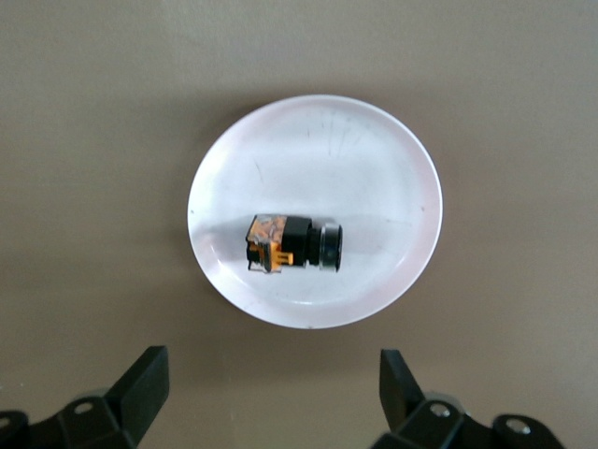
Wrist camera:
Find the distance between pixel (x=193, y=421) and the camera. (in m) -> Its depth is about 0.373 meters.
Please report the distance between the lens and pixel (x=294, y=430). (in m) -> It's about 0.385 meters away.
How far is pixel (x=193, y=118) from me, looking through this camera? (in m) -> It's roughly 0.246 meters from the lens.
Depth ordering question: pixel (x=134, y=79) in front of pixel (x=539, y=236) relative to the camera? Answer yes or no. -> yes
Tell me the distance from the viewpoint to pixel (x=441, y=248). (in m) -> 0.298 meters, roughly.
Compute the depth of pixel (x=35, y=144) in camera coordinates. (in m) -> It's about 0.249 meters away.
